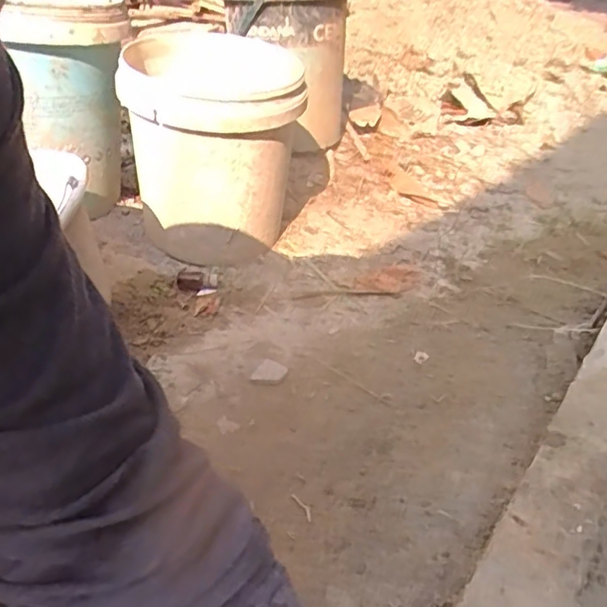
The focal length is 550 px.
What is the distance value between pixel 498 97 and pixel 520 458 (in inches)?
67.58

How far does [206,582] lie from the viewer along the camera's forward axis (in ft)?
0.780

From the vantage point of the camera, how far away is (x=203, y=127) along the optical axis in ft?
2.648

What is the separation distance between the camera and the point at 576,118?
2058 millimetres

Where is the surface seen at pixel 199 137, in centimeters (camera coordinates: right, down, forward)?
(-15.5, -24.8, 82.2)

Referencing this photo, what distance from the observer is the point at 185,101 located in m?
0.818

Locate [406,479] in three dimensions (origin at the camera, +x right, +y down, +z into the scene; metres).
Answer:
(0.122, 0.209, 0.652)

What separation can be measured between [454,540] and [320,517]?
145 mm

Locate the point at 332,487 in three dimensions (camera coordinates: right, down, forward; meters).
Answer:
(0.033, 0.213, 0.635)

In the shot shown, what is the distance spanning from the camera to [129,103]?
848 mm

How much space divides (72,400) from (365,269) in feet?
2.798

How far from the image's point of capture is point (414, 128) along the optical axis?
162.6cm

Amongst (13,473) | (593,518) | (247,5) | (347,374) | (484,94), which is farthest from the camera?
(484,94)

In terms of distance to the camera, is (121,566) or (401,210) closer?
(121,566)

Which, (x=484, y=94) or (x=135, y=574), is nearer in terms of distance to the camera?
(x=135, y=574)

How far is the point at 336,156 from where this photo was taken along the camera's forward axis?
4.633ft

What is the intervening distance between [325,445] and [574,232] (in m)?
0.842

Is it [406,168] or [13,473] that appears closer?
[13,473]

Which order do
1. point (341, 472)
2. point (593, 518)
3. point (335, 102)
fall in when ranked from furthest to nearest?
point (335, 102)
point (341, 472)
point (593, 518)

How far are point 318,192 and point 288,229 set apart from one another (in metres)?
0.224

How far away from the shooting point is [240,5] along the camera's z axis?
1.197 m

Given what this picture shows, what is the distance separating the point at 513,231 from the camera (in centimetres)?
121.4

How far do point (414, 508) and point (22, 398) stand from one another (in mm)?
525
